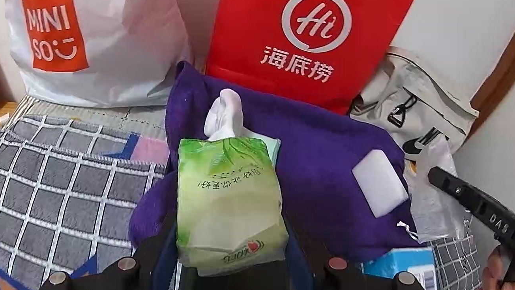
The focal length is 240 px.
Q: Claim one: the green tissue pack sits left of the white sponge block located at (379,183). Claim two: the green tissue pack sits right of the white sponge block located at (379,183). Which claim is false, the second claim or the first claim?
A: the second claim
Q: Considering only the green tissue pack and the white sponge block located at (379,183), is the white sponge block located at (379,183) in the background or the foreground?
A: the background
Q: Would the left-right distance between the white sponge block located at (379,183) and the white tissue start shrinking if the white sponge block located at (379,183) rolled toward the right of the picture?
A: no
